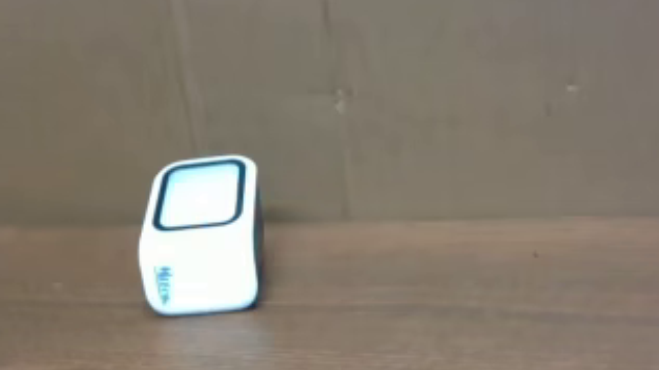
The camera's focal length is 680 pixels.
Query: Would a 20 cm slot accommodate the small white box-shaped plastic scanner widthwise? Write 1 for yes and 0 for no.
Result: 1
